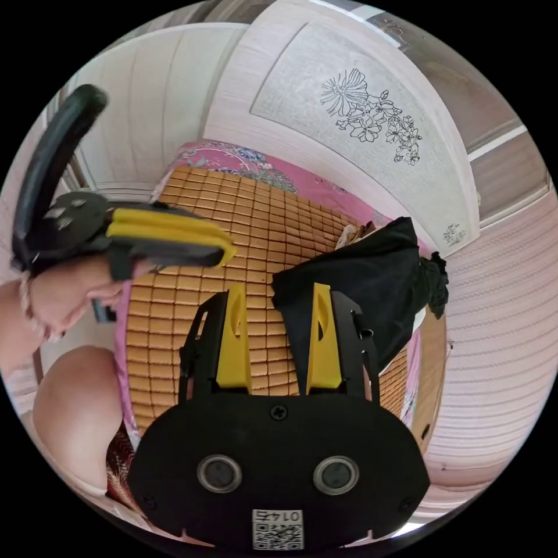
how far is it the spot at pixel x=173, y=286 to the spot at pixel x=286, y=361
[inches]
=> about 10.0 inches
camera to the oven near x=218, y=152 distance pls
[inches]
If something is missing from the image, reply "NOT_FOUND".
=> NOT_FOUND
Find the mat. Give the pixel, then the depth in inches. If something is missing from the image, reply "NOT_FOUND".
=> x=243, y=220, 12.9 inches
